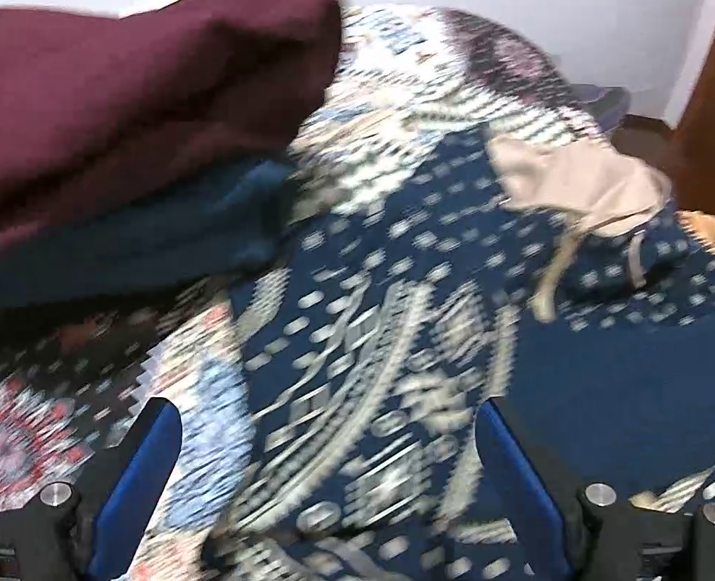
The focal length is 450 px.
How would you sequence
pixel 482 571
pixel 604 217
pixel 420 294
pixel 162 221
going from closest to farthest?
pixel 482 571, pixel 162 221, pixel 420 294, pixel 604 217

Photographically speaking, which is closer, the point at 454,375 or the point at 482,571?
the point at 482,571

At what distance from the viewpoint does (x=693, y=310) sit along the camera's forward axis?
30.0cm

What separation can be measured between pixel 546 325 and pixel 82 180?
0.305 meters

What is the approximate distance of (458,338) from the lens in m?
0.259

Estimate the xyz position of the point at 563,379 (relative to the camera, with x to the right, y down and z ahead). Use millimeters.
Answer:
(137, 58, 270)

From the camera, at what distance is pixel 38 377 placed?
23.3 centimetres

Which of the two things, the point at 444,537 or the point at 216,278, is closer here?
the point at 444,537

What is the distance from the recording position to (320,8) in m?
0.195

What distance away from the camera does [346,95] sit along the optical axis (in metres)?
0.484

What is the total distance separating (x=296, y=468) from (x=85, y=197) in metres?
0.156

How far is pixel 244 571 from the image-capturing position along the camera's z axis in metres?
0.173

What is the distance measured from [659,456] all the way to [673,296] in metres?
0.169

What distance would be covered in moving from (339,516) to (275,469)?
0.036m

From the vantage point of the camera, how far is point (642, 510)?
0.066 m

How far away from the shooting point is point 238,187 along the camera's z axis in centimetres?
22.6

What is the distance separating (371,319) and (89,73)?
0.200m

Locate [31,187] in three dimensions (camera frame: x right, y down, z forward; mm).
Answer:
(-137, -44, 149)

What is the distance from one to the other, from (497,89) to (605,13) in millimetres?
1303

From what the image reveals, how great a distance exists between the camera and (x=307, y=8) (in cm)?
19.2

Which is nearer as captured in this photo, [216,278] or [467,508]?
[467,508]

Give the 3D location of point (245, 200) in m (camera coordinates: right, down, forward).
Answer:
(-0.060, -0.049, 0.233)

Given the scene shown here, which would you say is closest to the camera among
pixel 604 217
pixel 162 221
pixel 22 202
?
pixel 22 202
